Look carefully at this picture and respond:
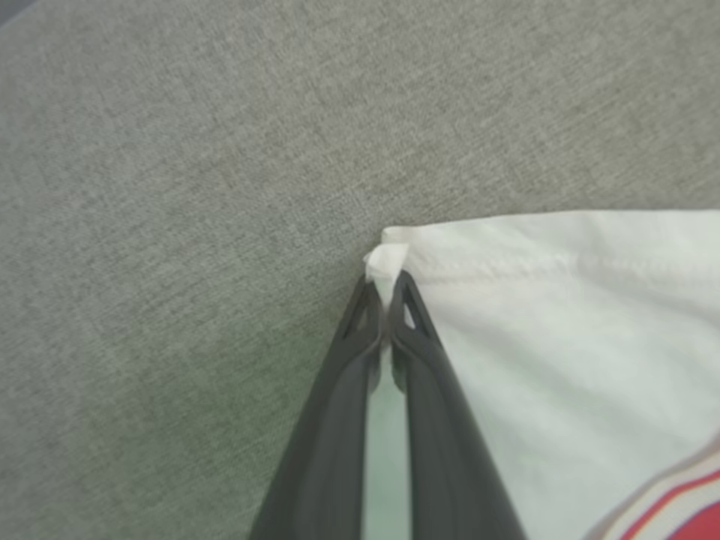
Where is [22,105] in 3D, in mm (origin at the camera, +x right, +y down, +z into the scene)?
(-93, -45, 97)

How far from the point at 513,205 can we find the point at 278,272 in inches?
2.46

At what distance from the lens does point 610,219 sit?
0.089 meters

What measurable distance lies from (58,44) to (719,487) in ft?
0.718

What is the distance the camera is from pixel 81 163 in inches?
3.76

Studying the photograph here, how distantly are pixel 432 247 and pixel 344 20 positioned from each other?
6.3cm

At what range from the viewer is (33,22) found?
0.098 meters

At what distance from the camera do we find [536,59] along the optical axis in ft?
0.293

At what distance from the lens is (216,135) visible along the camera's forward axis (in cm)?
9.3

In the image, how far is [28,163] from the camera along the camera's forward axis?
0.318 feet

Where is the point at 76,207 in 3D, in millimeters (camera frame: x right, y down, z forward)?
(-74, -16, 96)

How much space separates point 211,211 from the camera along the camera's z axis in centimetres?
9.4

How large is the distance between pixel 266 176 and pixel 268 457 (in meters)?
0.074

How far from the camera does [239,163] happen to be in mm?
93

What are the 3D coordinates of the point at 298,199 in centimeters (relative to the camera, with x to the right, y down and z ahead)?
(-1.5, -1.8, 9.3)

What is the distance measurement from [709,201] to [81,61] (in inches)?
6.82

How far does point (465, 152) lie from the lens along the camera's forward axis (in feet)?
0.299

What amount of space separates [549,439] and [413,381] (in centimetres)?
5.1
